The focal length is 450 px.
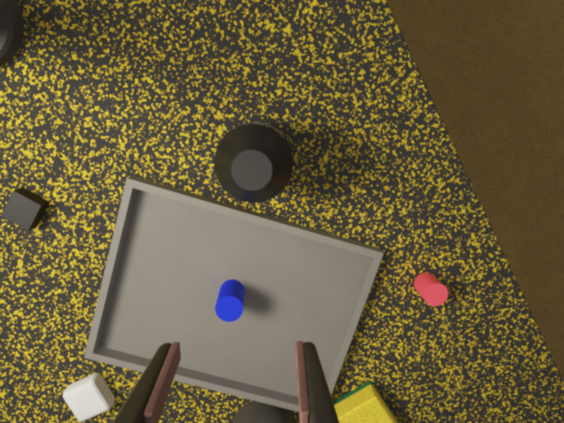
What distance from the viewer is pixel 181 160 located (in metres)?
0.459

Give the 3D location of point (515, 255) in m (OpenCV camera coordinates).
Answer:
(0.689, 0.129, 1.323)

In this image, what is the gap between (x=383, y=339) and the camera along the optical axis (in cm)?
50.9

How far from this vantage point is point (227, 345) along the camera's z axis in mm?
502

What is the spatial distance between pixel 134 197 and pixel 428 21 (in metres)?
1.013

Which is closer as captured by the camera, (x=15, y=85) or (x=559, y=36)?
(x=15, y=85)

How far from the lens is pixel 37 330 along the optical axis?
1.621 ft

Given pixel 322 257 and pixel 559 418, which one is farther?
pixel 559 418

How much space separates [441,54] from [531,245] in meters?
0.616

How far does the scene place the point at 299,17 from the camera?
1.418 feet

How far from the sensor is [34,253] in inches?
18.70

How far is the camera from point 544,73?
1212 mm

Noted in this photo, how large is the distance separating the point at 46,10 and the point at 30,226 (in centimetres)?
20.8

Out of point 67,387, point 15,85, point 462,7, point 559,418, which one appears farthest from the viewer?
point 462,7

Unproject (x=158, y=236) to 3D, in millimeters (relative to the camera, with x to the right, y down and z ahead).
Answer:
(-130, 26, 472)

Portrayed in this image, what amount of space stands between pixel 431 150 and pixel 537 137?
0.972 m

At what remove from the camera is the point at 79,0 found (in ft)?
1.388
